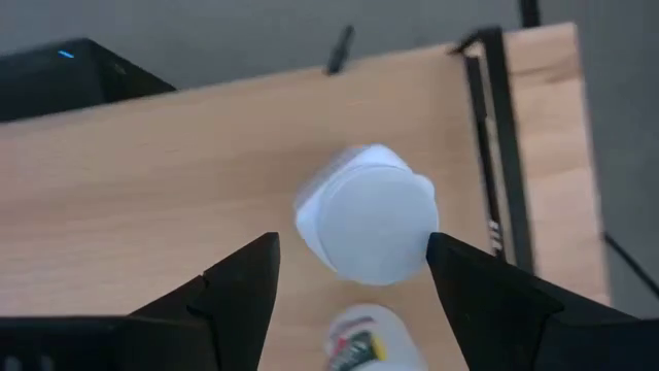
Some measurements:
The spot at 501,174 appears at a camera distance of 15.9 centimetres.
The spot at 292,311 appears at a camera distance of 19.6 centimetres.
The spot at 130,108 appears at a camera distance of 19.0 centimetres.
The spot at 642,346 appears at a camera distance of 4.2 centimetres.
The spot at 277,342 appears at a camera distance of 19.7 centimetres.
